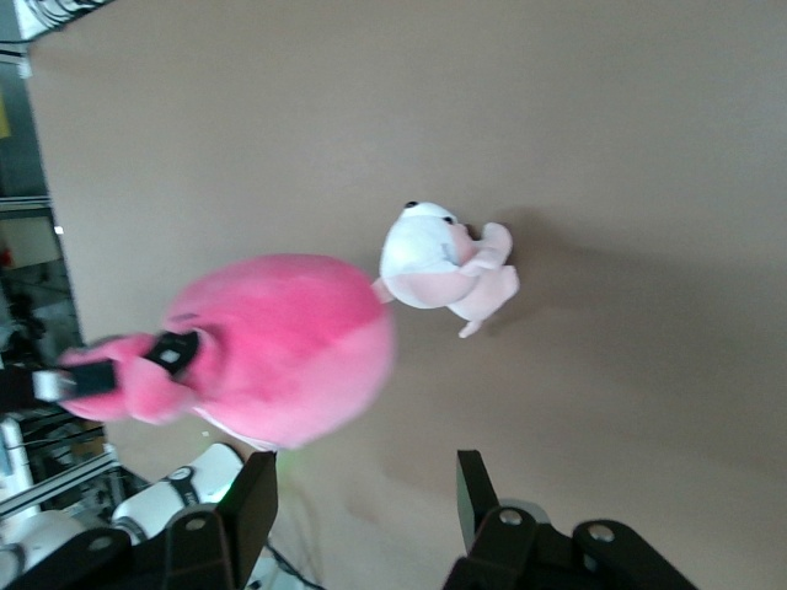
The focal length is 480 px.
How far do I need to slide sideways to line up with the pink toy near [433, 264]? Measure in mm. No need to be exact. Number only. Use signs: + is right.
+50
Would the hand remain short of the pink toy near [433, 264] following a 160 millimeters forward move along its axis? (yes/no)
Yes
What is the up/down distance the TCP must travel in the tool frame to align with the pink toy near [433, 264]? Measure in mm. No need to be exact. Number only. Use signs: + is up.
+55
